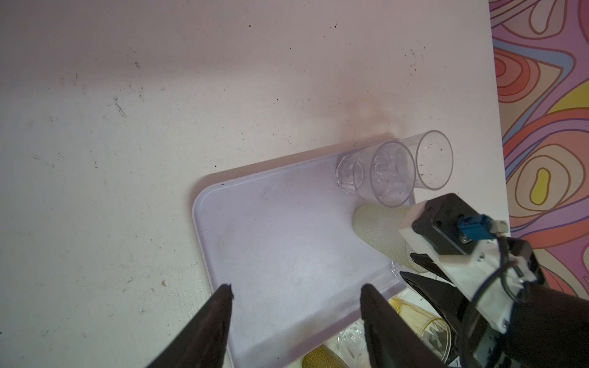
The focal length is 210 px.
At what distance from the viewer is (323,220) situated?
1.100ft

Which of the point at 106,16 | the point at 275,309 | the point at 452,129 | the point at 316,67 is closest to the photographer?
the point at 106,16

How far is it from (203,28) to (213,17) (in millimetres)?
19

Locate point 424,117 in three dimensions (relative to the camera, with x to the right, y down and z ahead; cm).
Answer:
(26.5, -12.3, 42.8)

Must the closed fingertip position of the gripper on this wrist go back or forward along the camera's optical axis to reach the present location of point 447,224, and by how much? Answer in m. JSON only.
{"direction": "forward", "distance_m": 0.061}

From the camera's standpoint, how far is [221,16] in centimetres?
27.1

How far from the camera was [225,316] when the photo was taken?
87mm

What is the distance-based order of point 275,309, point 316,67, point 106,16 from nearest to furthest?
point 106,16, point 275,309, point 316,67

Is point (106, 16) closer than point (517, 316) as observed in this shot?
No

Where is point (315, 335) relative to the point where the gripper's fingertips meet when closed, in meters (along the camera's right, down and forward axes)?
(0.032, 0.183, 0.238)

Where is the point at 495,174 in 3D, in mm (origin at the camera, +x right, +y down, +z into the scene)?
(520, -16, 537)

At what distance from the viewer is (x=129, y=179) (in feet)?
0.774

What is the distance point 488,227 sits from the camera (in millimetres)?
151

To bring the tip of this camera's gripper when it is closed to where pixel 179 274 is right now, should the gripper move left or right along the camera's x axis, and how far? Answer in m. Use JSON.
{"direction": "left", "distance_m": 0.146}

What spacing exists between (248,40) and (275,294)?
1.123ft

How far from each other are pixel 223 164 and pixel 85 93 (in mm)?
155

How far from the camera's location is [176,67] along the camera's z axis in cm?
25.2

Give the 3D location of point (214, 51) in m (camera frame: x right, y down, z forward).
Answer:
(-0.107, -0.157, 0.269)

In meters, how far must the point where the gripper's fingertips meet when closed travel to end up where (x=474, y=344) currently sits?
0.160

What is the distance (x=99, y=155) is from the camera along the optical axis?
22.5cm

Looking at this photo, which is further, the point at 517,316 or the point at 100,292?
the point at 100,292

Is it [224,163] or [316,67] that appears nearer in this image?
[224,163]

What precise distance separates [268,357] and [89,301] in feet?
0.766

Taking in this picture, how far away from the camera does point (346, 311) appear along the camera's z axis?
35.6cm

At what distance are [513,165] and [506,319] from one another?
638 mm

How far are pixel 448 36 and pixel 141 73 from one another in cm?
58.8

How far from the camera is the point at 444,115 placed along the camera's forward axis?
45.4 centimetres
